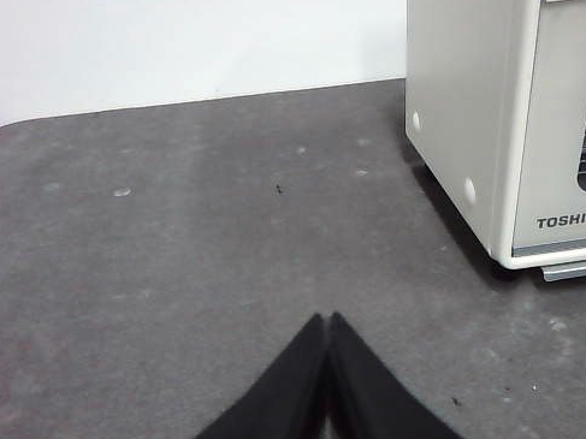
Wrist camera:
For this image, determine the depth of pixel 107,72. 0.706 m.
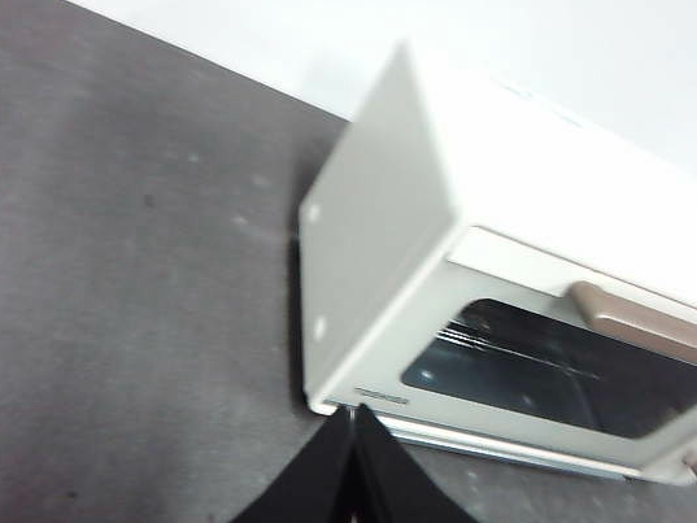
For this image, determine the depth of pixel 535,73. 0.737 m.
